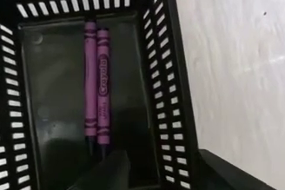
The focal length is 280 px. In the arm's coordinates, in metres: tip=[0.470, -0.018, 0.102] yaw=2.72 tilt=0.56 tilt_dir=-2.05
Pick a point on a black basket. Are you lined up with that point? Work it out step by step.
Black basket: pixel (155, 61)
Spot straight below the gripper: (146, 168)
Error right in the picture ≈ 0.005 m
Error up in the picture ≈ 0.069 m
Picture right, in the arm's axes = (cos(yaw), sin(yaw)) = (cos(2.72), sin(2.72)) = (-0.912, 0.409)
Picture up, in the arm's axes = (-sin(yaw), cos(yaw)) = (-0.409, -0.912)
Move = error right × picture right + error up × picture up = 0.005 × (-0.912, 0.409) + 0.069 × (-0.409, -0.912) = (-0.033, -0.061) m
New position = tip + move = (0.470, -0.018) + (-0.033, -0.061) = (0.437, -0.079) m
Distance to move = √((-0.033)² + (-0.061)²) = 0.069 m
Lined up (within 0.02 m)? 0.069 ≥ 0.02, so no
